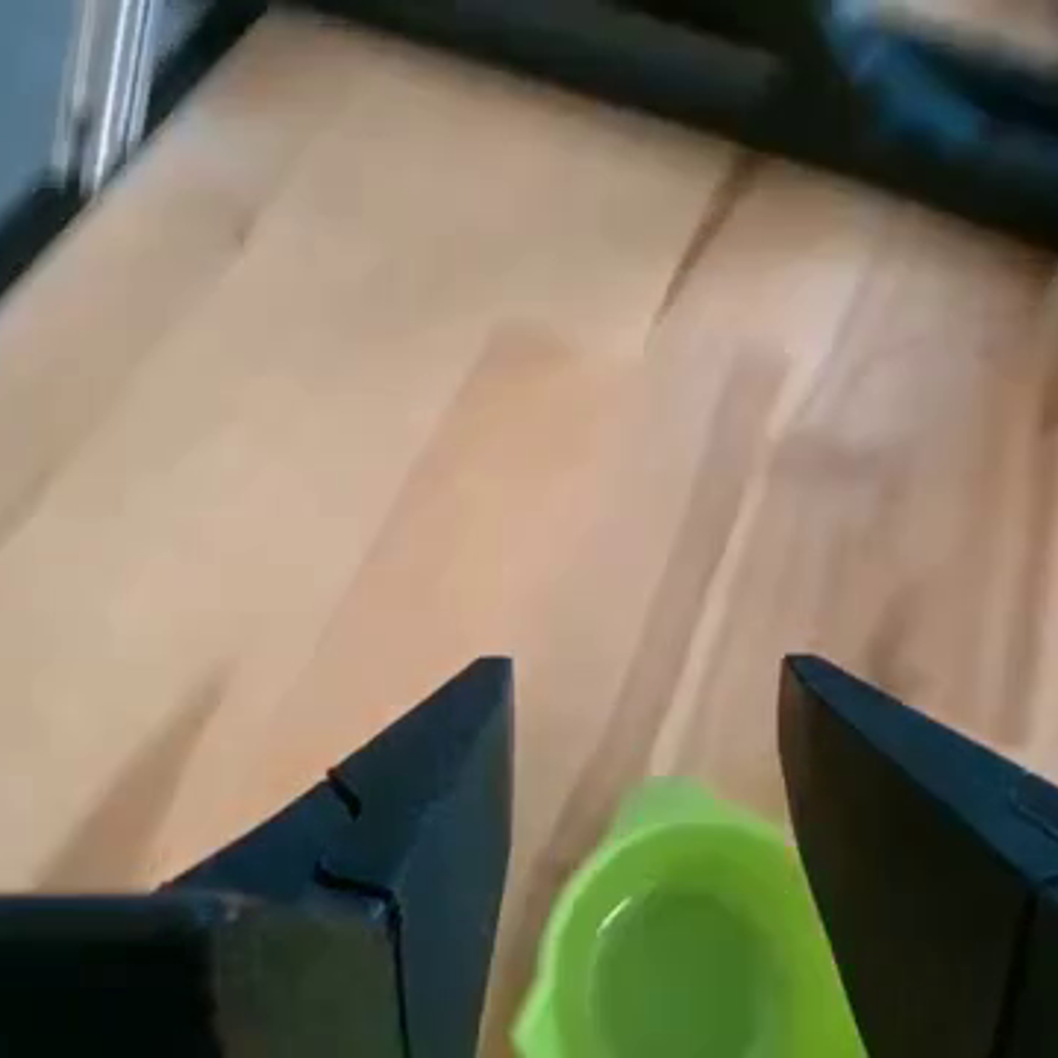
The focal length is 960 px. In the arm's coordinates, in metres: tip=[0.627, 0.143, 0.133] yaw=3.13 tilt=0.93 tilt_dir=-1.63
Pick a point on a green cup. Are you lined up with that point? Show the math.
Green cup: at (674, 938)
Where the gripper would land if lowered straight down: (587, 902)
Offset right in the picture ≈ 0.020 m
Offset up in the picture ≈ -0.005 m
Picture right, in the arm's axes = (cos(yaw), sin(yaw)) = (cos(3.13), sin(3.13)) = (-1.000, 0.012)
Picture up, in the arm's axes = (-sin(yaw), cos(yaw)) = (-0.012, -1.000)
Move = offset right × picture right + offset up × picture up = 0.020 × (-1.000, 0.012) + (-0.005) × (-0.012, -1.000) = (-0.020, 0.005) m
New position = tip + move = (0.627, 0.143) + (-0.020, 0.005) = (0.607, 0.148) m
Distance to move = √((-0.020)² + 0.005²) = 0.021 m
Lined up (within 0.02 m)? 0.021 ≥ 0.02, so no
